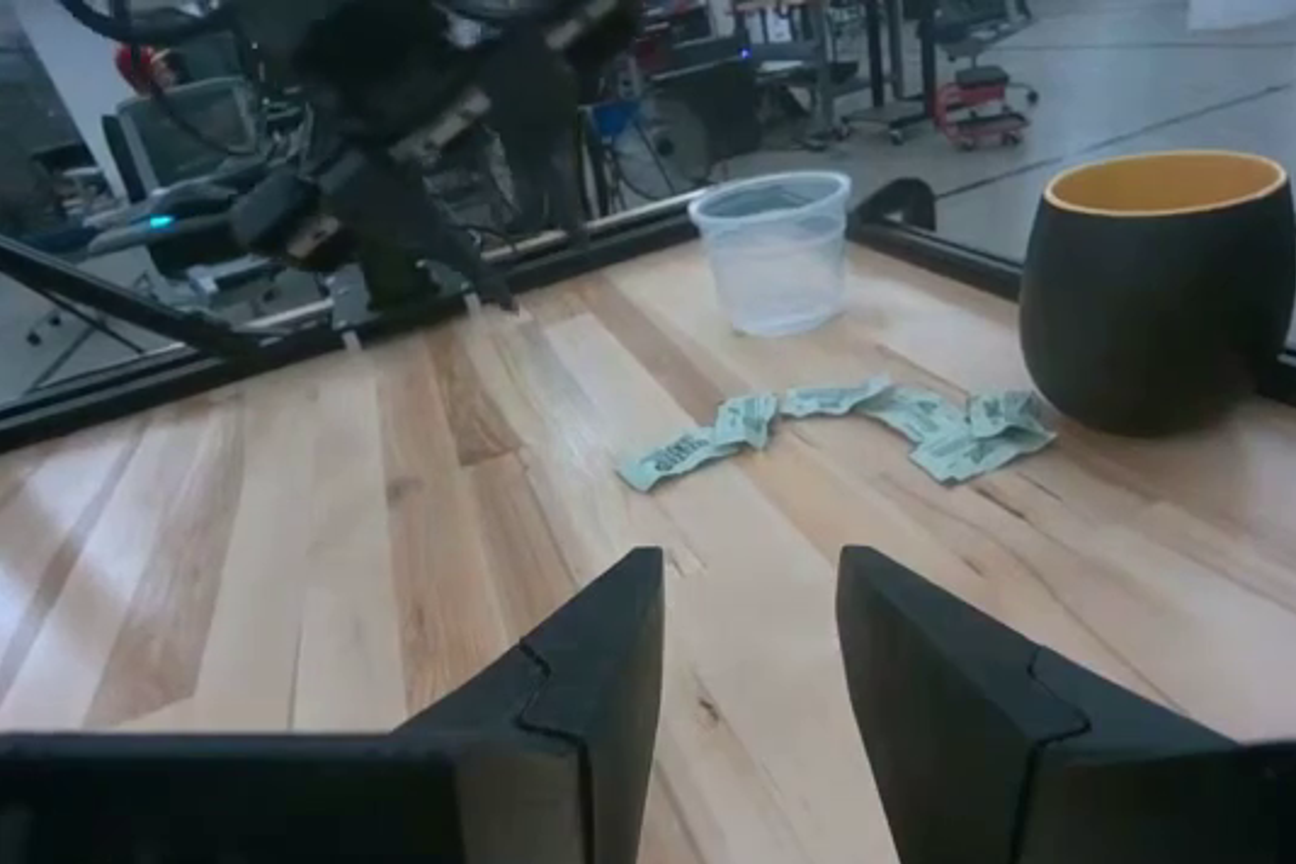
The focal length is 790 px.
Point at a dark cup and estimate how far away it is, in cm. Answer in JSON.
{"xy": [1156, 294], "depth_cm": 30.4}
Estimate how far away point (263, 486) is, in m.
0.478
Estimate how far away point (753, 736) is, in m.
0.259
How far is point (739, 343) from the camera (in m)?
0.527
